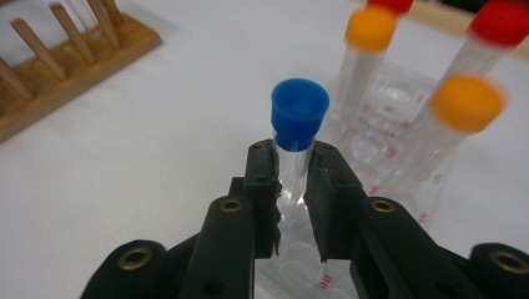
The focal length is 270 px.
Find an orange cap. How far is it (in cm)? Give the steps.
Position in the image: (467, 104)
Edges: (448, 125), (485, 81)
Apparent size = √((485 - 448)² + (125 - 81)²) = 57 px
Real size ≈ 2.0 cm
Distance = focal length · real size / apparent size = 270 · 2.0 / 57 = 9.5 cm
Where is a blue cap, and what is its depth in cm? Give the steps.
Position in the image: (300, 97)
Edges: (298, 150), (301, 79)
Apparent size = √((301 - 298)² + (150 - 79)²) = 71 px
Real size ≈ 1.9 cm
Distance = focal length · real size / apparent size = 270 · 1.9 / 71 = 7.2 cm
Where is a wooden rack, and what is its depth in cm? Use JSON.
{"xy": [41, 84], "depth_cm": 25.1}
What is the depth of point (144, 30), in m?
0.295
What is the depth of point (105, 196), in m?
0.204
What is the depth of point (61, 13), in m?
0.222
